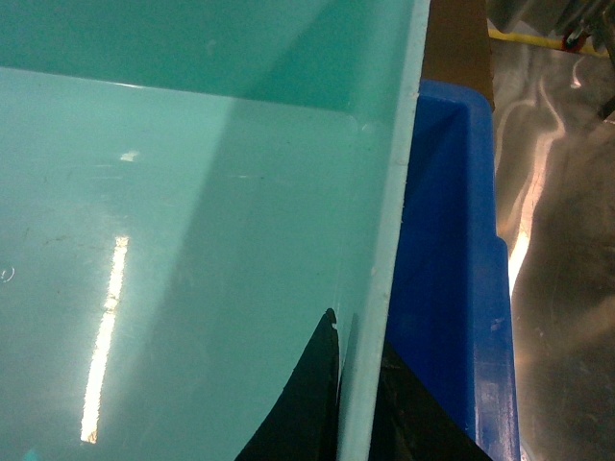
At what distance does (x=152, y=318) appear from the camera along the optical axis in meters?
0.152

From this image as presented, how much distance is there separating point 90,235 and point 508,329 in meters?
0.193

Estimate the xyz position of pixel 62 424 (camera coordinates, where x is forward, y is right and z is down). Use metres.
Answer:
(0.135, -0.089, 0.066)

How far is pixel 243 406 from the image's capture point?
0.142m

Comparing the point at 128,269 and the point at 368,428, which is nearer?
the point at 368,428

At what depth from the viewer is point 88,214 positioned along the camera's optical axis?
16.6 centimetres

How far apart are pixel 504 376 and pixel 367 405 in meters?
0.129

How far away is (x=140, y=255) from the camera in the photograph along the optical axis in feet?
0.527

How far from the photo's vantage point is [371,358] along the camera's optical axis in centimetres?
7.0

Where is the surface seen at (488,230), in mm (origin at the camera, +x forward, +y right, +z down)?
(201, 94, -5)

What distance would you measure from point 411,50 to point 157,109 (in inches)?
5.62

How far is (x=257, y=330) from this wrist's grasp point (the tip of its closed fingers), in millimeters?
60

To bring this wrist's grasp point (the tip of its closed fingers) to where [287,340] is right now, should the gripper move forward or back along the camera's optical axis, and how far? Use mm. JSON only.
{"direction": "forward", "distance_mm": 48}

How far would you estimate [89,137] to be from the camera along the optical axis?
0.177 meters

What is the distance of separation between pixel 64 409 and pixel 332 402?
0.118 meters

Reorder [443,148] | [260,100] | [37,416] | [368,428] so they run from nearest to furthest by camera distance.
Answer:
[368,428] → [37,416] → [260,100] → [443,148]

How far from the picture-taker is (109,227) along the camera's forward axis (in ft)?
0.539

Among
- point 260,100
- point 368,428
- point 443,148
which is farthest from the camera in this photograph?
point 443,148

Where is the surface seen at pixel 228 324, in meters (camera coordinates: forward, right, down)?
(0.151, -0.033, 0.034)

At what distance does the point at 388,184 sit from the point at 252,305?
99mm

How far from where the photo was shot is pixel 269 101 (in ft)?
0.612

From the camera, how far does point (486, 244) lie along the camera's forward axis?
0.197 meters

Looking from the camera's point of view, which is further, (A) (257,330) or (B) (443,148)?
(B) (443,148)

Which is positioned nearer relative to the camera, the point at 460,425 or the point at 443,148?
the point at 460,425

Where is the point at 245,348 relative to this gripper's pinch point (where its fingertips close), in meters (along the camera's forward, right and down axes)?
(0.047, -0.035, 0.019)

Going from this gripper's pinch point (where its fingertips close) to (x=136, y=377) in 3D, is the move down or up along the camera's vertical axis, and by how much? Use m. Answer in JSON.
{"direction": "down", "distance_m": 0.029}

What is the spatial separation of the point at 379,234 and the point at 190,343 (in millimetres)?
105
